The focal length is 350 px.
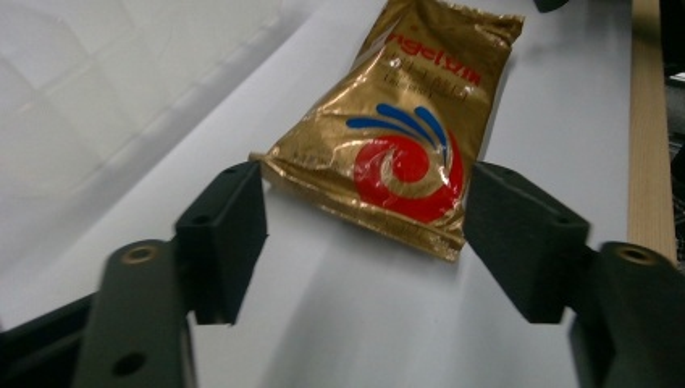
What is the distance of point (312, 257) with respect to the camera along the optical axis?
15.0cm

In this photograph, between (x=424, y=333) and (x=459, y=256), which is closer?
(x=424, y=333)

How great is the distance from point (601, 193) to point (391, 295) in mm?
124

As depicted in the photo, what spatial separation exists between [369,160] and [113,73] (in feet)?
0.402

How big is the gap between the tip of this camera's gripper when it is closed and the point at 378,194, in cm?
3.4

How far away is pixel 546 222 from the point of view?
0.248ft

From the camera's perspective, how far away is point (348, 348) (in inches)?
5.06

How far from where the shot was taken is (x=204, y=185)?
0.561 ft

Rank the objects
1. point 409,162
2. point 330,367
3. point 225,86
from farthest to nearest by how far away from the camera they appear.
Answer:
point 225,86 > point 409,162 > point 330,367

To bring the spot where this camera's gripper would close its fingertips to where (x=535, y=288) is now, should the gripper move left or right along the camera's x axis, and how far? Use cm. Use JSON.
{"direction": "right", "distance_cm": 3.4}

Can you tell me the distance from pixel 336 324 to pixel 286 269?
3.1 centimetres

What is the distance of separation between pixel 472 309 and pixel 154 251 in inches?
4.62

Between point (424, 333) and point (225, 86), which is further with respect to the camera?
point (225, 86)

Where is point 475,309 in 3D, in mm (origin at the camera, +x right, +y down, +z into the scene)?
(53, 46, 139)

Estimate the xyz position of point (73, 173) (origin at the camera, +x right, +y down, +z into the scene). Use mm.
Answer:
(-126, -10, 163)

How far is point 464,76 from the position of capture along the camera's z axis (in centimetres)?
17.8

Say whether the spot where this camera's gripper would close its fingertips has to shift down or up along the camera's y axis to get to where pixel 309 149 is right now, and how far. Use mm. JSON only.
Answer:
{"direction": "up", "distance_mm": 21}

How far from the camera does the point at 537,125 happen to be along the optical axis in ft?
0.675

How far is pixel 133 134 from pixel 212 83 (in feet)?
0.188

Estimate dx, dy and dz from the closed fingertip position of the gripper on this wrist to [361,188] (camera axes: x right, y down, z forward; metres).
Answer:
(-0.002, -0.004, 0.034)

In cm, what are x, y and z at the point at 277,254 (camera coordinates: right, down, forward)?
(-2.8, 2.6, 15.1)

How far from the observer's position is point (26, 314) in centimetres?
13.2

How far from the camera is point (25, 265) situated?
14.4 cm

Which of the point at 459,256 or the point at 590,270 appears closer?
the point at 590,270

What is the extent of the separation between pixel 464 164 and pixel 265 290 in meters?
0.101

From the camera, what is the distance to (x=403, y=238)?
0.144 meters

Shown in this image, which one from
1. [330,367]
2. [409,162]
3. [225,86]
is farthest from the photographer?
[225,86]
